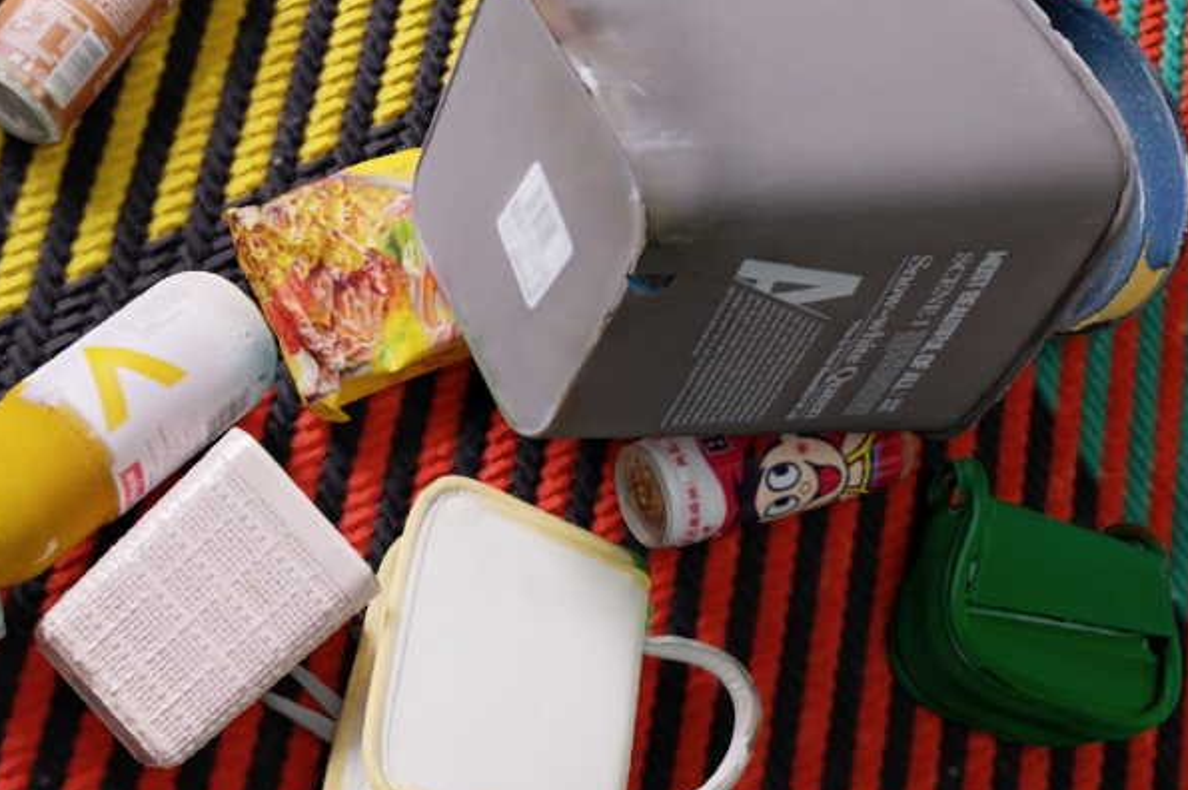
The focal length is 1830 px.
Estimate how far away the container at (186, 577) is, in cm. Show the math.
Edge pixels: (85, 703), (311, 500)
Real size ≈ 12.4 cm
Size in pixels = √((311 - 85)² + (703 - 500)²) = 304 px
Depth = focal length · real size / size in pixels = 1830 · 12.4 / 304 = 74.6 cm
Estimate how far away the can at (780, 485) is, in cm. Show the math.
Edge pixels: (614, 476), (913, 470)
Real size ≈ 14.0 cm
Size in pixels = √((913 - 614)² + (476 - 470)²) = 299 px
Depth = focal length · real size / size in pixels = 1830 · 14.0 / 299 = 85.7 cm
